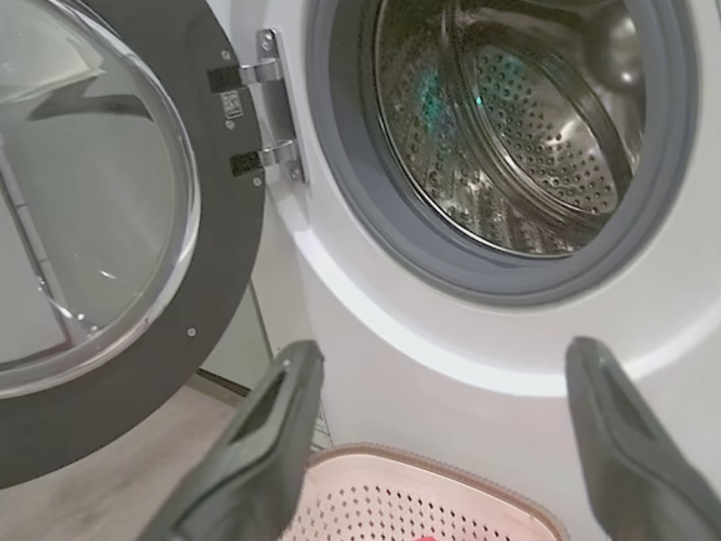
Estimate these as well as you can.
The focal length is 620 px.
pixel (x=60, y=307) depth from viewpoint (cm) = 50.0
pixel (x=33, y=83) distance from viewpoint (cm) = 46.5
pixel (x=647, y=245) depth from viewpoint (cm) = 42.7
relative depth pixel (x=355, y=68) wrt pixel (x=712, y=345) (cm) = 18.7
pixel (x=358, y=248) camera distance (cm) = 63.1
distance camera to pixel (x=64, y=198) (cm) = 49.0
